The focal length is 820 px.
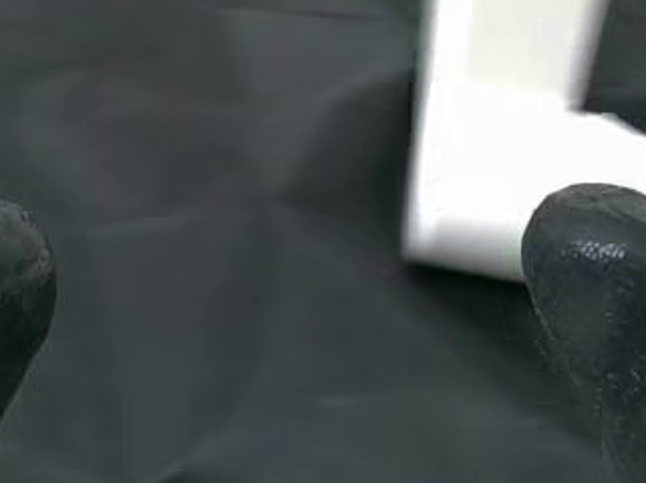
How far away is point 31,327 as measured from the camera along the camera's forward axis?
92 millimetres

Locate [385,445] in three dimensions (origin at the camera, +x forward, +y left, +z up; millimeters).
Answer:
(200, -14, -48)

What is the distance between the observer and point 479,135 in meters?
0.230

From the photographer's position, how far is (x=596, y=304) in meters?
0.091

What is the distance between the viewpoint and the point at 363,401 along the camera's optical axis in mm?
209

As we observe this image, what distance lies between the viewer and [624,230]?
88mm

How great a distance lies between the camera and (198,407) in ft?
0.676

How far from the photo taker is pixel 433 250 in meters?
0.239

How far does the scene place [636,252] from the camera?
0.277ft

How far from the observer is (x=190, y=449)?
19.8 cm
